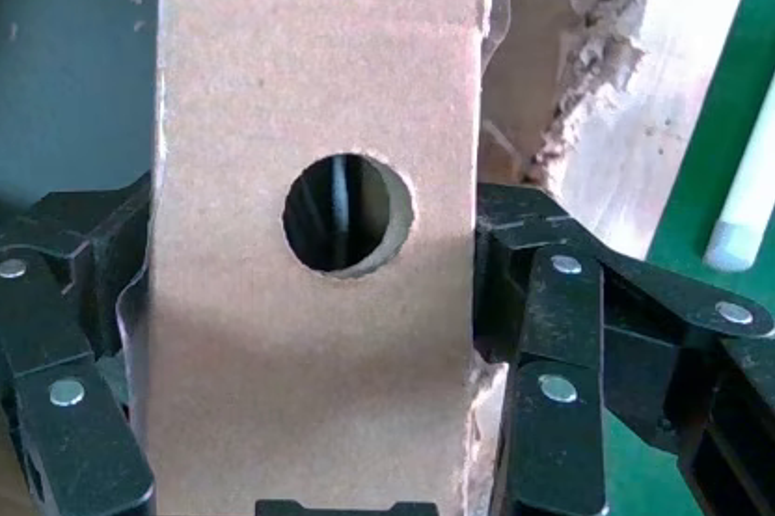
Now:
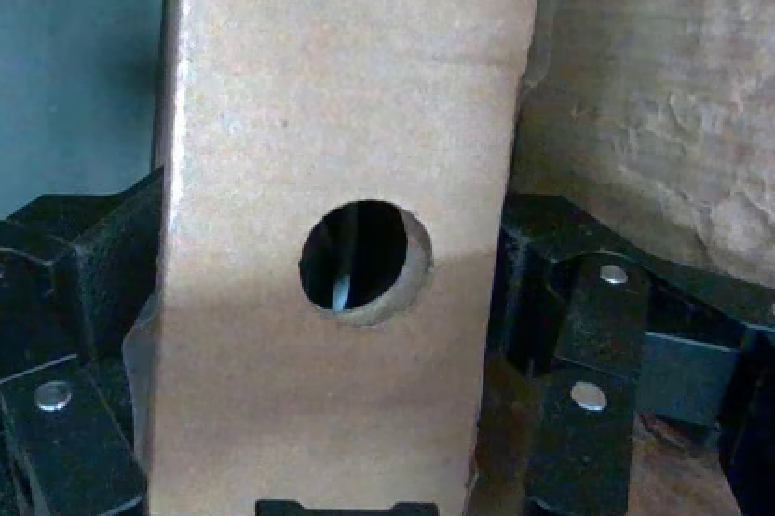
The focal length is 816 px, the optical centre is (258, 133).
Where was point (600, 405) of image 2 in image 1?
on the gripper
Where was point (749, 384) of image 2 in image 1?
on the gripper
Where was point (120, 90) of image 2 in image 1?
hidden
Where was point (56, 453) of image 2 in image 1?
on the gripper
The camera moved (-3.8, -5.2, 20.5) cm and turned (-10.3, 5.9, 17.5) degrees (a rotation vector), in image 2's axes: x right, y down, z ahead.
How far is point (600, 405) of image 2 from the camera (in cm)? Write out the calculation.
Same point in image 1: it moves with the camera, so can't triangulate
Depth by eye ≈ 8.7 cm
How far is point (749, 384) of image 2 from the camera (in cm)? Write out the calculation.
Same point in image 1: it moves with the camera, so can't triangulate
Depth by eye ≈ 10.1 cm
